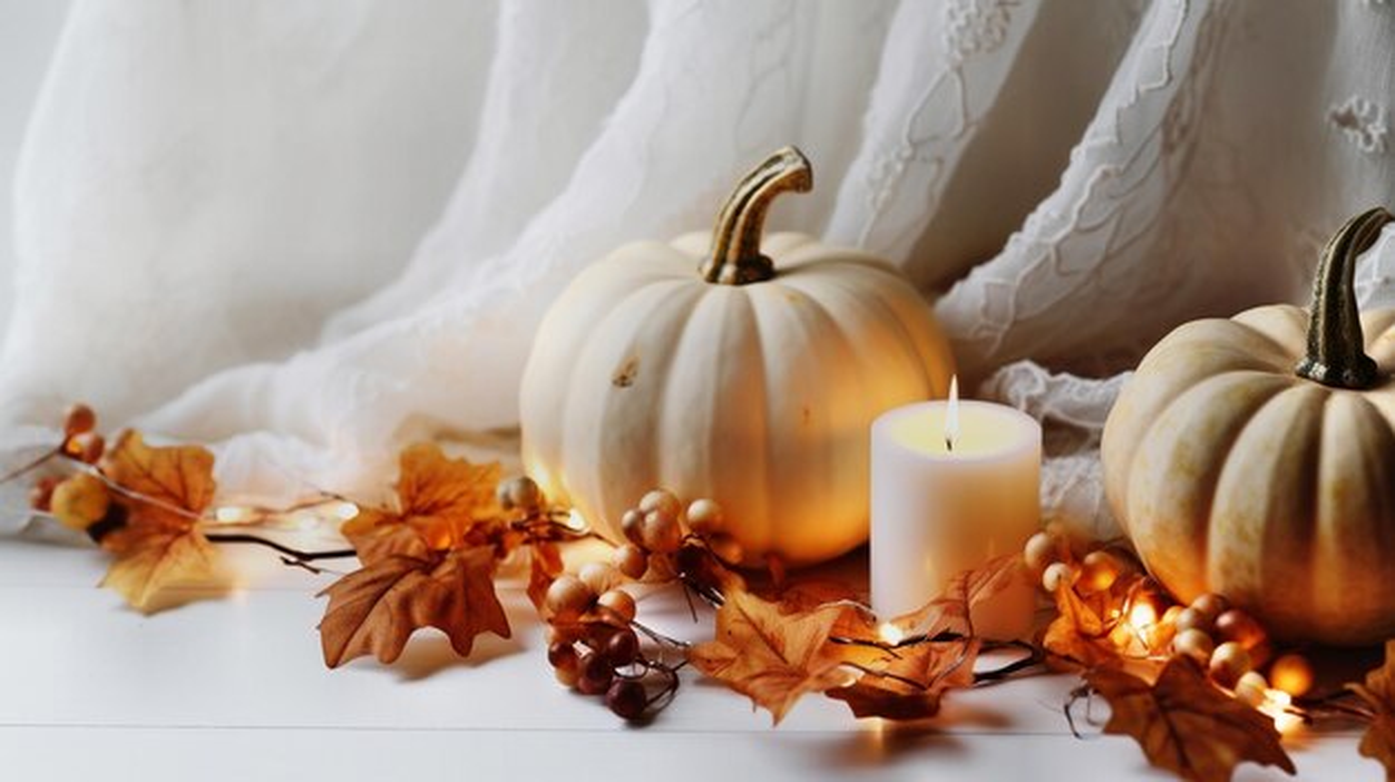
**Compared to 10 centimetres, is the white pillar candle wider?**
no

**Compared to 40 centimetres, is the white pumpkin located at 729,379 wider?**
no

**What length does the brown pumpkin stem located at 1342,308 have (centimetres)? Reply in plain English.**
around 6.8 centimetres

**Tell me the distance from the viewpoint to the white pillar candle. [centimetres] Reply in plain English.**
Roughly 102.8 centimetres.

